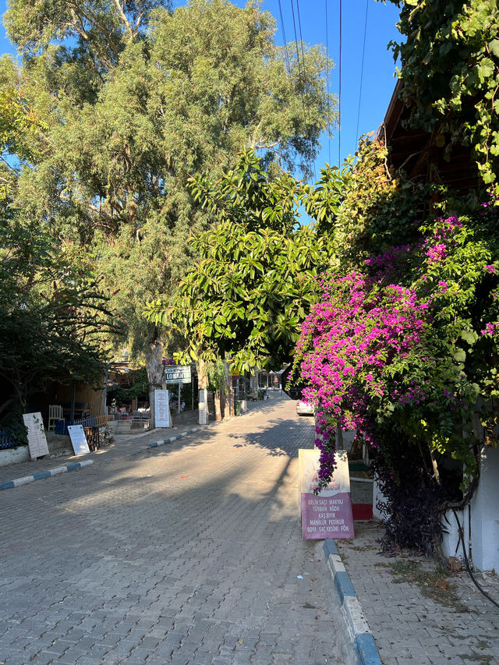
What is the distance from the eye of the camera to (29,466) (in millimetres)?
13758

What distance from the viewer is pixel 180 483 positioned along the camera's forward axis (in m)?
11.8

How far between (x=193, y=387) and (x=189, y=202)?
604 inches

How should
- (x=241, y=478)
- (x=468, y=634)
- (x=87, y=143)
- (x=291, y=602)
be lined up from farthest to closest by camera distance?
(x=87, y=143) → (x=241, y=478) → (x=291, y=602) → (x=468, y=634)

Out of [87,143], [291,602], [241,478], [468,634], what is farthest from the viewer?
[87,143]

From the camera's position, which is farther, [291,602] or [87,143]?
[87,143]

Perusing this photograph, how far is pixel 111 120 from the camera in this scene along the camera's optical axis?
1980 cm

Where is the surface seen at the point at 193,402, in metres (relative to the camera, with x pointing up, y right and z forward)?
(-4.55, -3.61, 32.38)

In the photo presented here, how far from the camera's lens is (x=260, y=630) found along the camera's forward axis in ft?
14.8

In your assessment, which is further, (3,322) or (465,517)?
(3,322)

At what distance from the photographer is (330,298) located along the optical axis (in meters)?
6.46

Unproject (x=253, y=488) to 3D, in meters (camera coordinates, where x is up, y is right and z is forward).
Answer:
(-3.57, 0.10, 11.44)

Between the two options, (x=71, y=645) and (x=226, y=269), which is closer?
(x=71, y=645)

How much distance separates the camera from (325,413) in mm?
6242

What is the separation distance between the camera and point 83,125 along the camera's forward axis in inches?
795

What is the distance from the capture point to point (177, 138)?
64.3 feet

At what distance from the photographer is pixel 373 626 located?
427 cm

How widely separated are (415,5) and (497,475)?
4.59 meters

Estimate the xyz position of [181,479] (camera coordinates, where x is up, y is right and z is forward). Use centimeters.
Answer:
(-363, -168, 1230)

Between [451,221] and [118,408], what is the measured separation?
27043mm

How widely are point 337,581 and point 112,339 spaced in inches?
725

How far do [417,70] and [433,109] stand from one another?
0.45 metres

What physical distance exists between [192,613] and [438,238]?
14.2 feet
